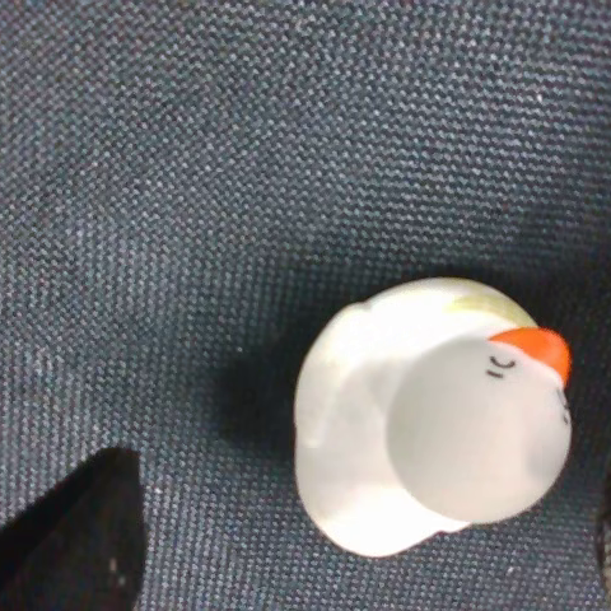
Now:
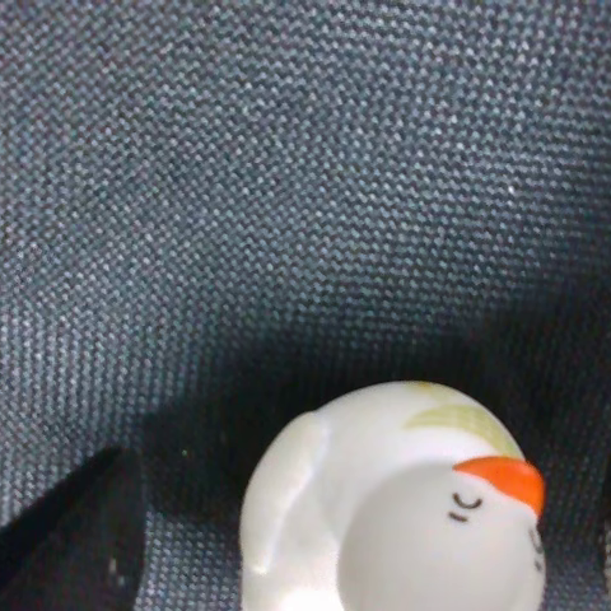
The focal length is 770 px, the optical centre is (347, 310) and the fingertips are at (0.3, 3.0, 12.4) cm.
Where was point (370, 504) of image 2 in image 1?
[414, 374]
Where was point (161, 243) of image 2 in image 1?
[221, 152]
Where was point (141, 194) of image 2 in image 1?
[204, 105]
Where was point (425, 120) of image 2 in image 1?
[462, 33]
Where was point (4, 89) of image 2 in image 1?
[84, 7]
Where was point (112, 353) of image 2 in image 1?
[177, 255]
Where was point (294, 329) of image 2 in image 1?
[339, 232]
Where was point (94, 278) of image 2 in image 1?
[161, 184]
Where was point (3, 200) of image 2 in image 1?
[80, 111]
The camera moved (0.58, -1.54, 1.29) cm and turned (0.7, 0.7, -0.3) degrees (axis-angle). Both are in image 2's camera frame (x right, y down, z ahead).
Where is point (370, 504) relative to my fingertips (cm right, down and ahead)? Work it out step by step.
Same point in image 1: (414, 374)
Lens distortion: small
With the camera's turn undone = (414, 374) rotated by (-0.7, -0.7, 0.3) degrees = (404, 384)
Shift in y = 384 − 504 = -120 px
Pixels from centre = 384 − 310 = 74 px
Depth = (focal length × move down − pixels from centre × move ahead) / shift = (770 × (-1.54) − 74 × 1.29) / (-120) = (-1185.8 − 95.46) / (-120) = -1281.26 / (-120) = 10.7 cm
Right of the camera = (x − centre x) × depth / focal length = (370 − 347) × 10.7 / 770 = 0.3 cm
Down from the camera = (y − centre y) × depth / focal length = (504 − 310) × 10.7 / 770 = 2.7 cm
Offset = (right, down, depth) − fingertips = (0.3, 2.7, 10.7) − (0.3, 3.0, 12.4) = (0.0, -0.3, -1.7) cm
Between the fingers? yes
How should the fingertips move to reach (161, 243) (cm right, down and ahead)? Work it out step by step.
Same point in image 1: (221, 152)
Lens distortion: small
With the camera's turn undone = (221, 152) rotated by (-0.7, -0.7, 0.3) degrees = (212, 161)
Shift in y = 161 − 243 = -82 px
Pixels from centre = 161 − 310 = -149 px
Depth = (focal length × move down − pixels from centre × move ahead) / shift = (770 × (-1.54) − (-149) × 1.29) / (-82) = (-1185.8 − (-192.21)) / (-82) = -993.59 / (-82) = 12.1 cm
Right of the camera = (x − centre x) × depth / focal length = (161 − 347) × 12.1 / 770 = -2.9 cm
Down from the camera = (y − centre y) × depth / focal length = (243 − 310) × 12.1 / 770 = -1.1 cm
Offset = (right, down, depth) − fingertips = (-2.9, -1.1, 12.1) − (0.3, 3.0, 12.4) = (-3.2, -4.1, -0.3) cm
Between the fingers? no
